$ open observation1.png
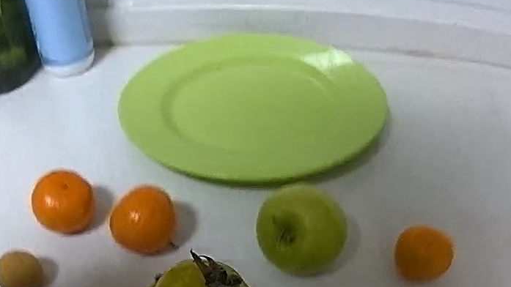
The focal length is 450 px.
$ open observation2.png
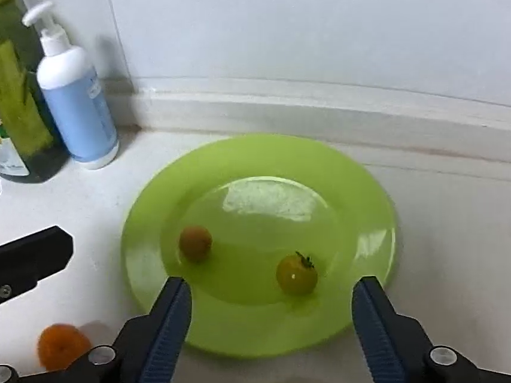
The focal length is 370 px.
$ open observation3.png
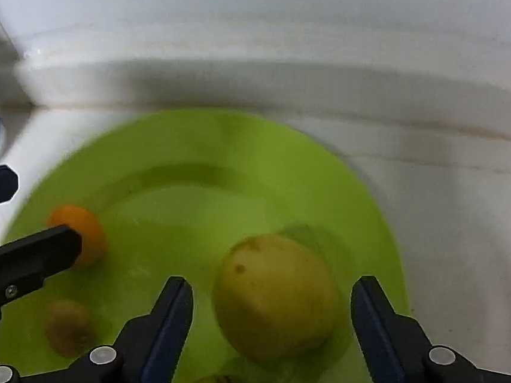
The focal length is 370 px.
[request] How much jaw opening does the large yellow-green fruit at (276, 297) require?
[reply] Roughly 47 mm.
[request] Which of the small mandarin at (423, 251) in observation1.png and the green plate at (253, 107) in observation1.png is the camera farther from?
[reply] Probably the green plate.
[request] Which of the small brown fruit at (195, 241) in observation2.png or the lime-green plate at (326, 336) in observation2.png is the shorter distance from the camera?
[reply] The lime-green plate sits closer.
